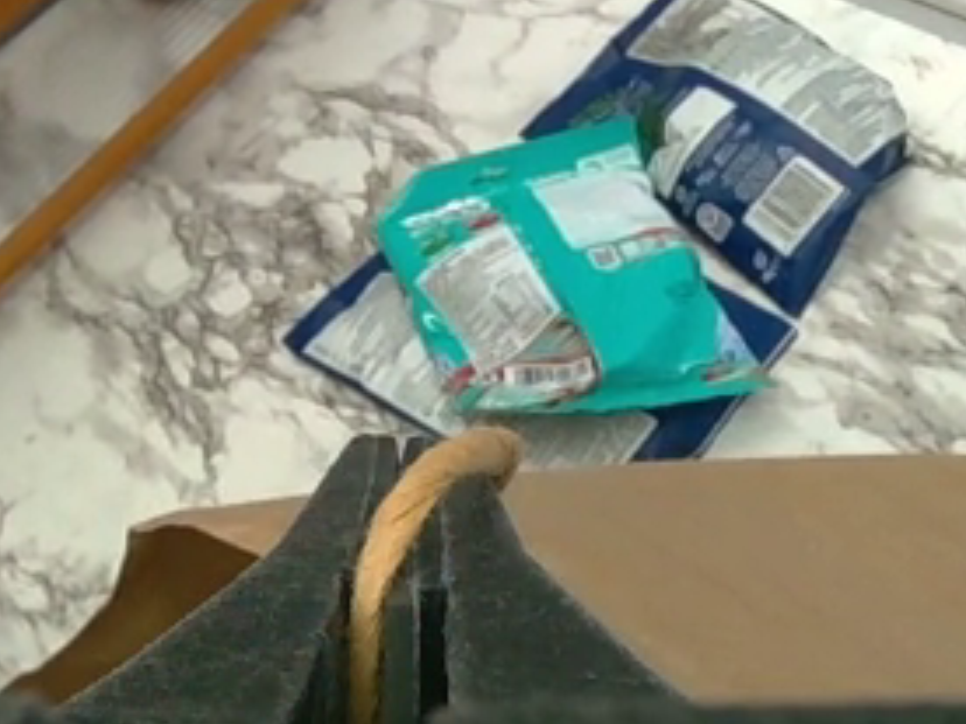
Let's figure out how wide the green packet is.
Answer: Something like 123 millimetres.
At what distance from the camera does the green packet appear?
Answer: Close to 595 millimetres.
